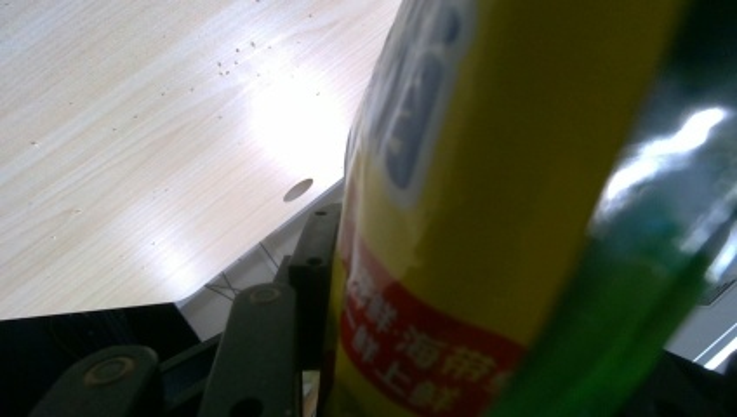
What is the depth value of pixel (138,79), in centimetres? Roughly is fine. 21 cm
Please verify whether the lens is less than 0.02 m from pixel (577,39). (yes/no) no
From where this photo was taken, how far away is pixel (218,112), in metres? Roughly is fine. 0.28 m
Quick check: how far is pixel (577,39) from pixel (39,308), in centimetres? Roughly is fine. 46 cm
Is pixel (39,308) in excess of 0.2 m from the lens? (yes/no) yes
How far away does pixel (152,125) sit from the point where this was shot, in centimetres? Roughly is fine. 25 cm
